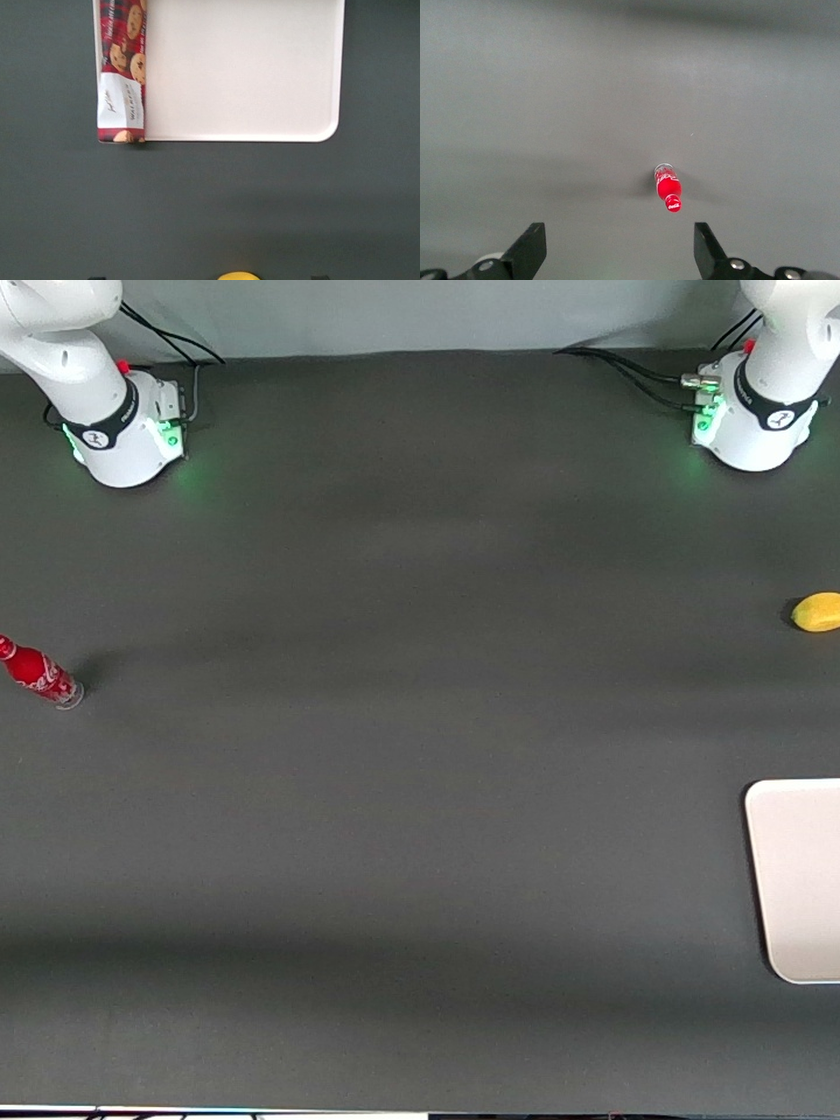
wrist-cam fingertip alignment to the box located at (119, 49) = 138 millimetres to the left; 157 millimetres up
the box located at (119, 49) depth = 470 millimetres
